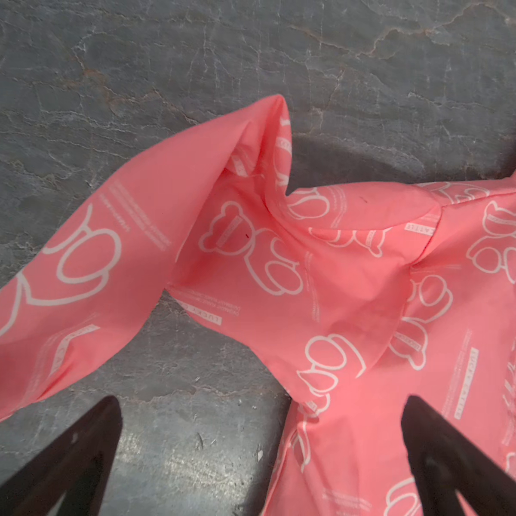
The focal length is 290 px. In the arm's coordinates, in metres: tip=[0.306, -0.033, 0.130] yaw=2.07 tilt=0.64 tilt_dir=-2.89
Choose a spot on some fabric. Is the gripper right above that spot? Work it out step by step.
Fabric: pixel (388, 291)
Spot straight below the gripper: (227, 350)
Offset right in the image: about 0.104 m
Offset up in the image: about 0.039 m
Image right, in the arm's axes = (cos(yaw), sin(yaw)) = (cos(2.07), sin(2.07)) = (-0.479, 0.878)
Image up, in the arm's axes = (-sin(yaw), cos(yaw)) = (-0.878, -0.479)
Move = offset right * image right + offset up * image up = 0.104 * (-0.479, 0.878) + 0.039 * (-0.878, -0.479) = (-0.084, 0.073) m
Goal = tip + move = (0.306, -0.033) + (-0.084, 0.073) = (0.222, 0.040) m
Length of the move = sqrt((-0.084)^2 + 0.073^2) = 0.111 m
Lined up (within 0.02 m)? 0.111 >= 0.02, so no
